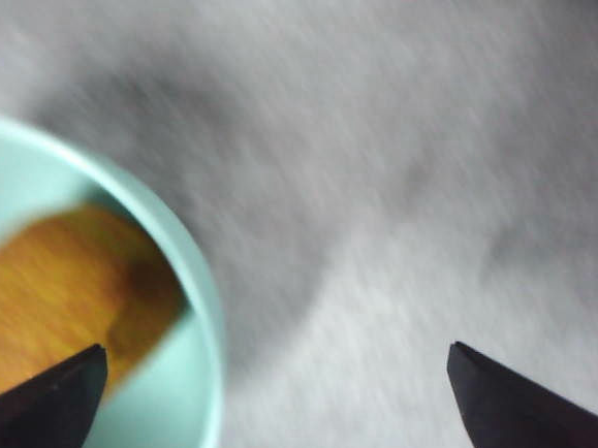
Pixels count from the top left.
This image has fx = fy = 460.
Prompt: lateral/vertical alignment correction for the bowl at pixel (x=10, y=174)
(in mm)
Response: left by 78 mm and up by 42 mm

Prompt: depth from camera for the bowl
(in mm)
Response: 136 mm

